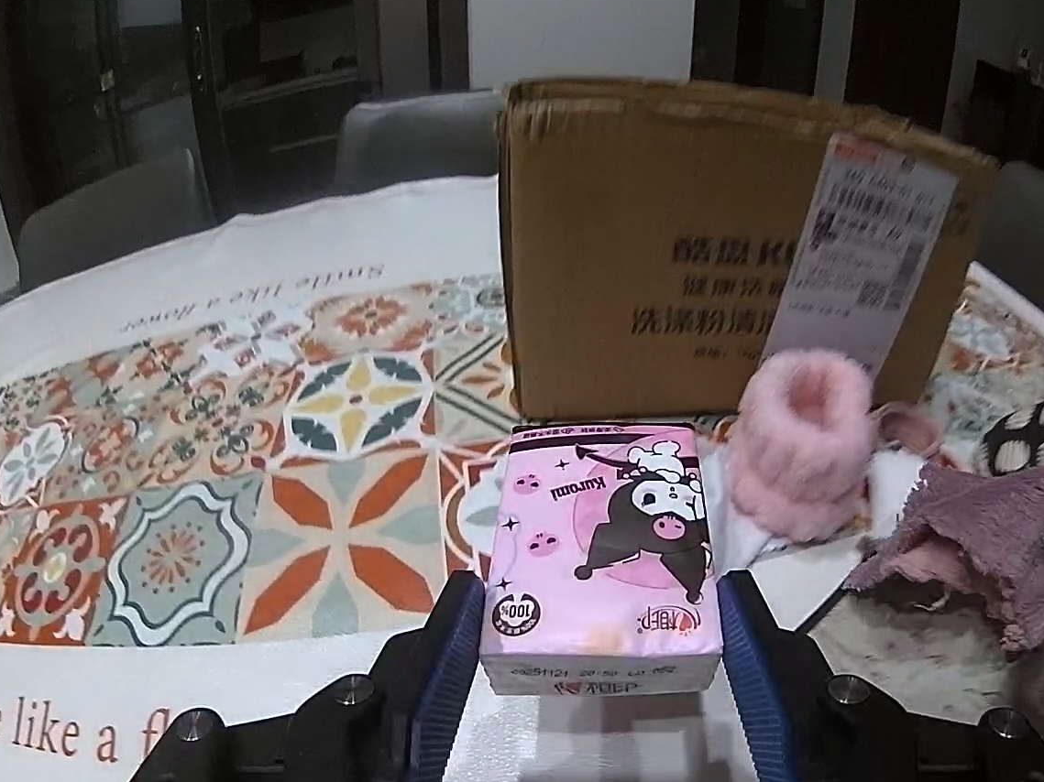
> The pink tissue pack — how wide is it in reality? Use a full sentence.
The real width of the pink tissue pack is roughly 4.9 cm.
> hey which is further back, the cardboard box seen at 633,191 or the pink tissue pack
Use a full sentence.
Between the cardboard box seen at 633,191 and the pink tissue pack, the one lying at greater depth is the cardboard box.
